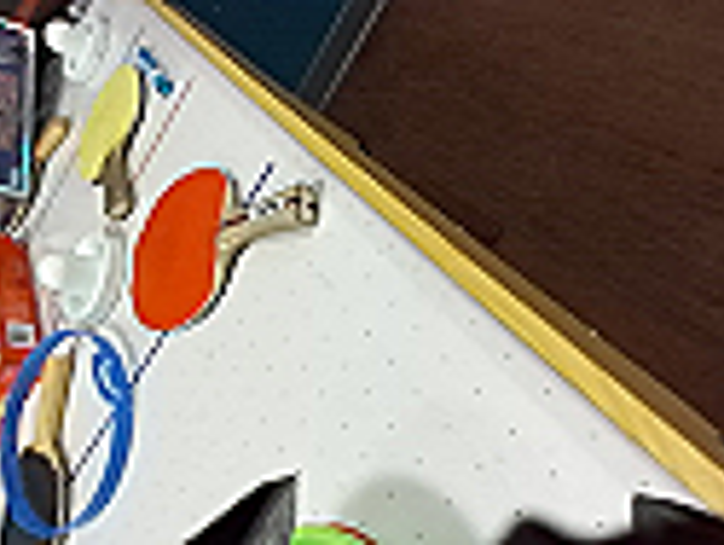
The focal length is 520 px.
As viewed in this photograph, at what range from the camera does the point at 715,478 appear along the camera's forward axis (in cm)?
17.6

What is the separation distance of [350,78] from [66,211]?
1.127 meters

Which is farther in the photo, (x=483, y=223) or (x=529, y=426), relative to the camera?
(x=483, y=223)

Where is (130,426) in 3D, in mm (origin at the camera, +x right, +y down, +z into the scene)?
(-206, 137, 473)

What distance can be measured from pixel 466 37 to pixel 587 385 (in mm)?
1316

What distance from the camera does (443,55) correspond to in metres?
1.388

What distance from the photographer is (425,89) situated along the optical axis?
55.43 inches

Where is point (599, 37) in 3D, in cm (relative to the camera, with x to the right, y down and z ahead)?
(49.8, -49.3, 107.7)

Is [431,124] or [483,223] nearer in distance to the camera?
[483,223]

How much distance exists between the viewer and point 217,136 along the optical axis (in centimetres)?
50.7

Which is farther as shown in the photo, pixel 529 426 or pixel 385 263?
pixel 385 263

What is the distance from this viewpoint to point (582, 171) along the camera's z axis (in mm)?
1043

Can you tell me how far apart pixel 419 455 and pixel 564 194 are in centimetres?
91.0

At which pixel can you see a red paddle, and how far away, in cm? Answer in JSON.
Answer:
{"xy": [176, 246], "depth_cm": 48.6}

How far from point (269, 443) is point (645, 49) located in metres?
1.056

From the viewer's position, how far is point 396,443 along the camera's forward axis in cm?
28.7

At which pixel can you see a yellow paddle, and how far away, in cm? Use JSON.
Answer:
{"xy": [112, 124], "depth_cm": 65.8}

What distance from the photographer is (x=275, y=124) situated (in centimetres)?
44.7

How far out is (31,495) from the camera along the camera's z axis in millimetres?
548
